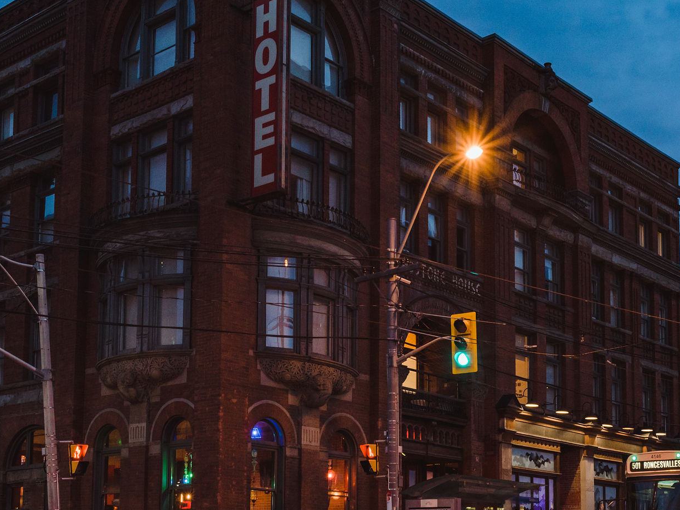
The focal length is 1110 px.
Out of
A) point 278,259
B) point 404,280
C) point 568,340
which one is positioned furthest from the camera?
point 568,340

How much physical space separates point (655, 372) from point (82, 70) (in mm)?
30300

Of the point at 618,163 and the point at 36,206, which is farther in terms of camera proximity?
the point at 618,163

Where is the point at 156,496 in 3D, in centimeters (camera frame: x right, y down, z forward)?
(-495, 652, 3006)

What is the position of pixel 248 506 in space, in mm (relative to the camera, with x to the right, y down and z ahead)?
(-2395, 6586, 29079)

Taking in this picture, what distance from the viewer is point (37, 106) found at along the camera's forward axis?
125 feet

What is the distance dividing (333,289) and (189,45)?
8.37 metres

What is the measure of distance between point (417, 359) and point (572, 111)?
15.2m

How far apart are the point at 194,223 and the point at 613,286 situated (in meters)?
25.5

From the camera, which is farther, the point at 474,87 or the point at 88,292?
the point at 474,87

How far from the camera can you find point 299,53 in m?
33.7

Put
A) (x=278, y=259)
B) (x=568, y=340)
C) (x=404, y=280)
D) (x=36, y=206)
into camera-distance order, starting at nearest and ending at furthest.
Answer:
1. (x=404, y=280)
2. (x=278, y=259)
3. (x=36, y=206)
4. (x=568, y=340)

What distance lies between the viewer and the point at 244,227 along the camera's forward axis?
30154mm

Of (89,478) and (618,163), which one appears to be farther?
(618,163)

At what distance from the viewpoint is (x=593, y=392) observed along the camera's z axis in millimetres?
46819

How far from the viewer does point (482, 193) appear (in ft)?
134

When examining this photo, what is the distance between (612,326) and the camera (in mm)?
48399

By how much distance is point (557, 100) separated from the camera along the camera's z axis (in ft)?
150

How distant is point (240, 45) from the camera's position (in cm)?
3111

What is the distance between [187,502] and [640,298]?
2897cm

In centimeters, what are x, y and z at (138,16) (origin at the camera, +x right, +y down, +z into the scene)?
(-629, -745, 3473)

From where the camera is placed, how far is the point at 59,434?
108 feet

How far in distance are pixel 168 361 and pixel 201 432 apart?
7.33 feet
